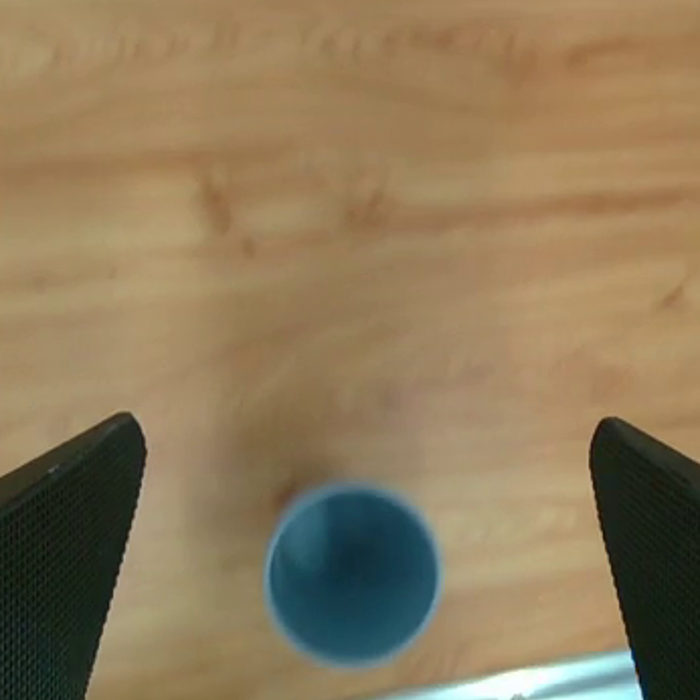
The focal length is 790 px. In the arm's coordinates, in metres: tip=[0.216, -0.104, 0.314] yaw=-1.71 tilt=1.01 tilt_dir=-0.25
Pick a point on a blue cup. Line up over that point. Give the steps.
Blue cup: pixel (353, 563)
Where the gripper would land: (277, 425)
Error right in the picture ≈ 0.043 m
Error up in the picture ≈ -0.074 m
Picture right, in the arm's axes = (cos(yaw), sin(yaw)) = (cos(-1.71), sin(-1.71)) = (-0.139, -0.990)
Picture up, in the arm's axes = (-sin(yaw), cos(yaw)) = (0.990, -0.139)
Move = error right * picture right + error up * picture up = 0.043 * (-0.139, -0.990) + (-0.074) * (0.990, -0.139) = (-0.079, -0.032) m
Target = tip + move = (0.216, -0.104) + (-0.079, -0.032) = (0.137, -0.136) m
Distance to move = sqrt((-0.079)^2 + (-0.032)^2) = 0.085 m
Lined up before moving (within 0.02 m)? 0.085 >= 0.02, so no
